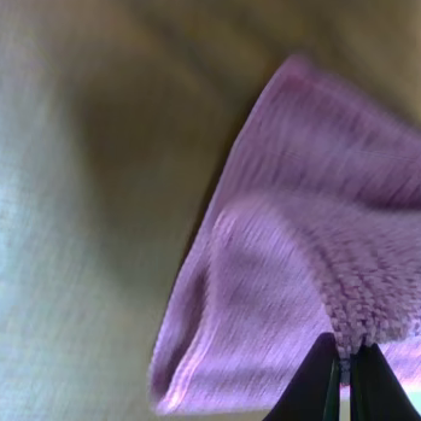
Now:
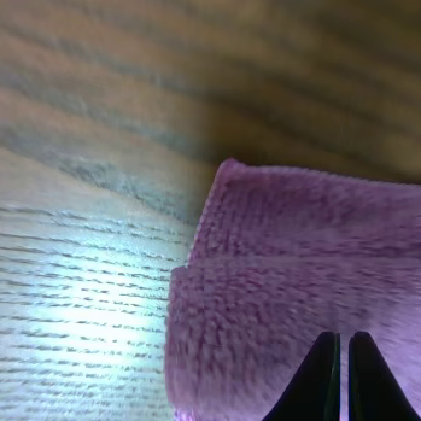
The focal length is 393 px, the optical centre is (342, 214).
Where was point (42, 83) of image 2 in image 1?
out of view
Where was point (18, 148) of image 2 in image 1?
out of view
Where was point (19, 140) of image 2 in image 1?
out of view
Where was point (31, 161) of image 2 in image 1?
out of view
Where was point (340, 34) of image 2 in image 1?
out of view
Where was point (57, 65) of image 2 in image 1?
out of view
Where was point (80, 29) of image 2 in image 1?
out of view
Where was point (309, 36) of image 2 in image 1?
out of view
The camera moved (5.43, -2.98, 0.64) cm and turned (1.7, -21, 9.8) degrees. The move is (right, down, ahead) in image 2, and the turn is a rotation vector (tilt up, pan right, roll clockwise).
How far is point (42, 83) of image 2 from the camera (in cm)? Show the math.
Match in image 1: out of view, so can't triangulate
Depth ≈ 10.3 cm
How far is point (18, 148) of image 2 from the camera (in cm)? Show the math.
Match in image 1: out of view, so can't triangulate
Depth ≈ 10.5 cm
